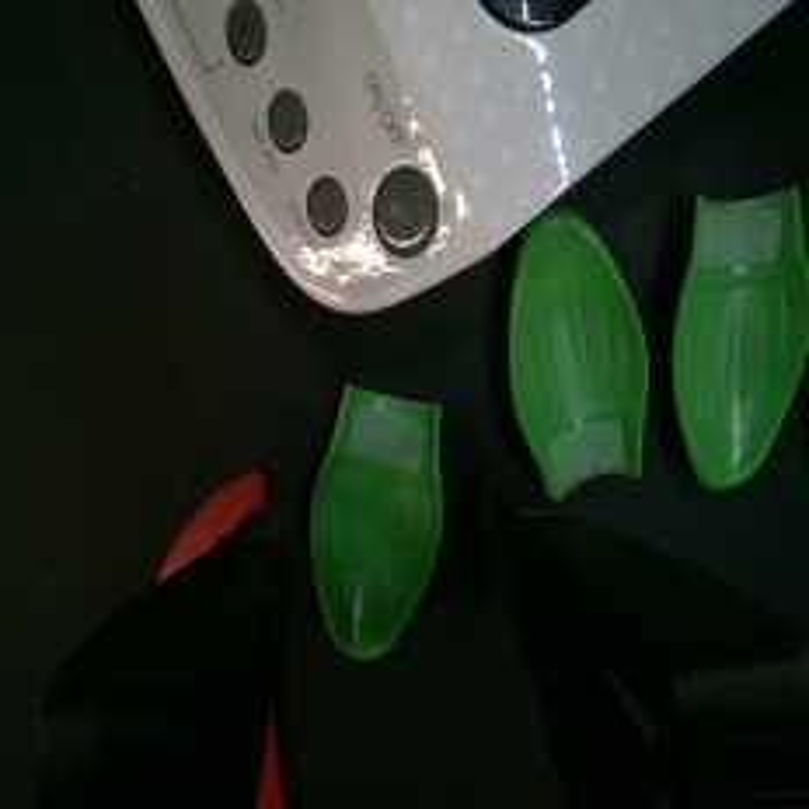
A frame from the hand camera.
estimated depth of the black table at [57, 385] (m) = 0.140
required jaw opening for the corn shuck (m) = 0.032
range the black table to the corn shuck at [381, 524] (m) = 0.087
